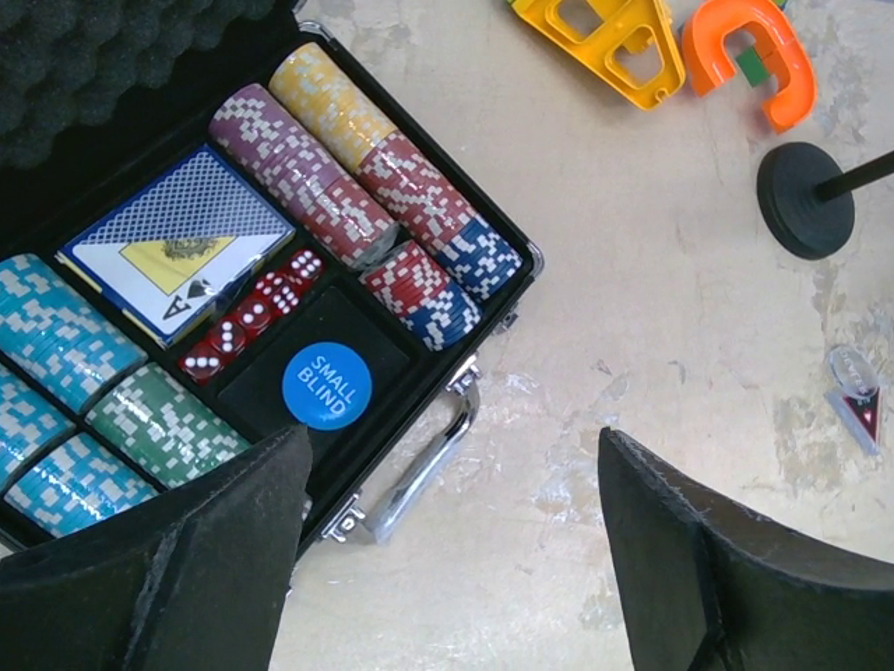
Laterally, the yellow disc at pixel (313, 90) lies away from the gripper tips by 0.087 m left.
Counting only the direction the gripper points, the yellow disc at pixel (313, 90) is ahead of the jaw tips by 0.245 m.
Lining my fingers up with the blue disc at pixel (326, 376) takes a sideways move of 0.082 m left.
